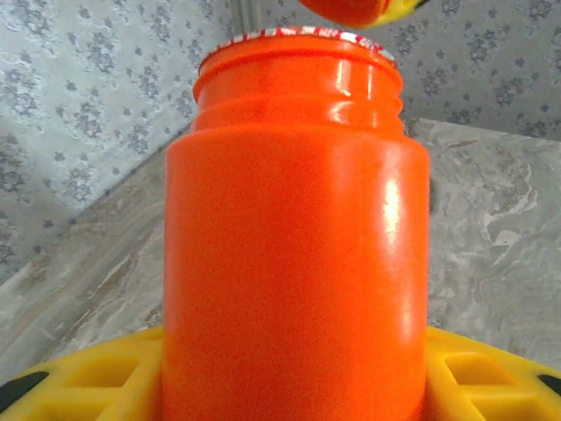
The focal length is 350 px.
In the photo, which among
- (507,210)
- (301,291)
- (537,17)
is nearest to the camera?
(301,291)

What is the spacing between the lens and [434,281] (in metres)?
0.351

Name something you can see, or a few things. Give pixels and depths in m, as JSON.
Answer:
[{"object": "uncapped orange bottle", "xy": [293, 264], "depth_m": 0.049}]

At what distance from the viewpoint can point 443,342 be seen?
0.231 feet

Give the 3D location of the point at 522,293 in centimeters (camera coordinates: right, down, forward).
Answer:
(23.5, 8.1, 33.5)

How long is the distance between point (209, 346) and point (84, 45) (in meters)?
0.487

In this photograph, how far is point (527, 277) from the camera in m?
0.347

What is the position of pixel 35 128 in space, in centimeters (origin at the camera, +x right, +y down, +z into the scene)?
(-28.7, -9.5, 39.1)

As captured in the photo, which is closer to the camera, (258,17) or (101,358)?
(101,358)

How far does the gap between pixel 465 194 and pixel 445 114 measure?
244mm

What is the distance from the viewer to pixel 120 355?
6.9 centimetres

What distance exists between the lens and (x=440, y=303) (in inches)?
13.15

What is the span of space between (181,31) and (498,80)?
51.5 cm

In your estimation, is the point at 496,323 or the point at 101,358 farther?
the point at 496,323

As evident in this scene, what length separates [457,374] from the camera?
6.6 cm

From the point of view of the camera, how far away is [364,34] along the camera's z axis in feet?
1.953

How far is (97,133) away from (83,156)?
1.44 inches

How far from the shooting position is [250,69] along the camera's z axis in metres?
0.055
